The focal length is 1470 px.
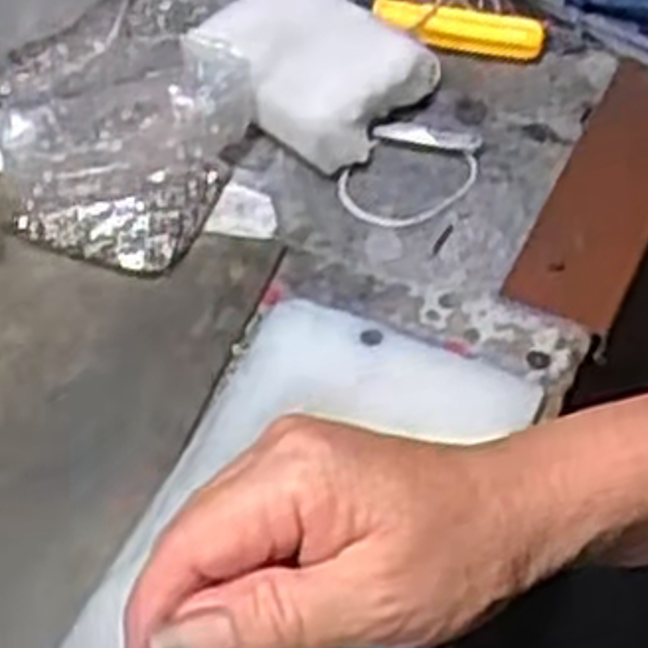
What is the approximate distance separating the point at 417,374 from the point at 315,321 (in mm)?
39

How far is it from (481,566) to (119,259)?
0.195 metres

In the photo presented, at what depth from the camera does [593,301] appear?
49.4 centimetres

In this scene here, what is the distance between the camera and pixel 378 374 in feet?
1.551

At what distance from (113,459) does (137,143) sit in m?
0.114

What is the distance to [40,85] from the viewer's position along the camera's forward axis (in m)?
0.559

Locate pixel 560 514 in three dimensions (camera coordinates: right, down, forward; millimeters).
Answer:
(61, 49, 387)

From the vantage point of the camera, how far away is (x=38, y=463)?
47.0 cm

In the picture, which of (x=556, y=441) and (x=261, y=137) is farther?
(x=261, y=137)

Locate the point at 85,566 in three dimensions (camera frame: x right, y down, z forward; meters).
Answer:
(-0.071, 0.072, 0.443)

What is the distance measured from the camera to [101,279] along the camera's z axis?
0.509 metres

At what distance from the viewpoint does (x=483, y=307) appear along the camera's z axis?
49.5 centimetres

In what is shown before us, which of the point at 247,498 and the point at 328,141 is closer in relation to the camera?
the point at 247,498

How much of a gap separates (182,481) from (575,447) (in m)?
0.123

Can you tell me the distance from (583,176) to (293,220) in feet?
0.346

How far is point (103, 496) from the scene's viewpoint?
1.508 ft

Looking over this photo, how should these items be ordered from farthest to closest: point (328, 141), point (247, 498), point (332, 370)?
point (328, 141), point (332, 370), point (247, 498)

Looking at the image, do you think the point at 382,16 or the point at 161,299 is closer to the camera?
the point at 161,299

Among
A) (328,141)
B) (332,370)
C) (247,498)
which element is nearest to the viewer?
(247,498)

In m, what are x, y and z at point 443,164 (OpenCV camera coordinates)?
(0.043, -0.058, 0.534)

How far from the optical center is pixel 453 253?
1.673 ft

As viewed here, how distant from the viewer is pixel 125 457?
0.468 metres

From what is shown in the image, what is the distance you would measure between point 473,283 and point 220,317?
0.087 m
